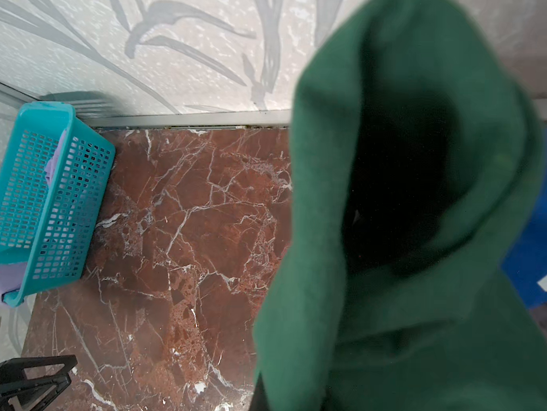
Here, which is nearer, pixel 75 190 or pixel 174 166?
pixel 174 166

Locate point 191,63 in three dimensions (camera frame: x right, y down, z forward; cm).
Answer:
(-11.0, -18.0, 37.8)

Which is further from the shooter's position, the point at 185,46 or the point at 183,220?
the point at 183,220

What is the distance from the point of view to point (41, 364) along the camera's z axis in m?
0.393

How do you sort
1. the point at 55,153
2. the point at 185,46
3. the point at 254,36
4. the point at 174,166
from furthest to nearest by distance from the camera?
1. the point at 55,153
2. the point at 174,166
3. the point at 185,46
4. the point at 254,36

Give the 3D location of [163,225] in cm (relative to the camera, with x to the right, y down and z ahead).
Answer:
(-19.6, 3.5, 48.8)

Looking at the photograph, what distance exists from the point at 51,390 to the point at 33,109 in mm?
524

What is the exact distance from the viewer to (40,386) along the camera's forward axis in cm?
34.6

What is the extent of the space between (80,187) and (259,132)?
1.264ft

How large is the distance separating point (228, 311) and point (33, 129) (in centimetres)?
62.7

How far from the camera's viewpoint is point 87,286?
0.569m

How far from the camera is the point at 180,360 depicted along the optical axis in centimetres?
41.2

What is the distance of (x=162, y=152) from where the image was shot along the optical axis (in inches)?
20.74

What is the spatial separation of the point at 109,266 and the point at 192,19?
454 mm

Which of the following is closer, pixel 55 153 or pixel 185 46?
pixel 185 46

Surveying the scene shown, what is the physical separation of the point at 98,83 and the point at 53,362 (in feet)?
1.443

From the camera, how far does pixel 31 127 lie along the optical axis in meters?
0.641

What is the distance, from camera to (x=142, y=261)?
1.639 ft

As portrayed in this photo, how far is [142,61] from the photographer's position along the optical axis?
405mm

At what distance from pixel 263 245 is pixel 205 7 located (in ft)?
0.863

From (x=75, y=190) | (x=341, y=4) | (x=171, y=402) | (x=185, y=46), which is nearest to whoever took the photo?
(x=341, y=4)

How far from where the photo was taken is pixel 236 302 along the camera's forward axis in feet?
1.252

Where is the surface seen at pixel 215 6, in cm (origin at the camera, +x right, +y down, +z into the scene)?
(-5.7, -18.3, 27.7)
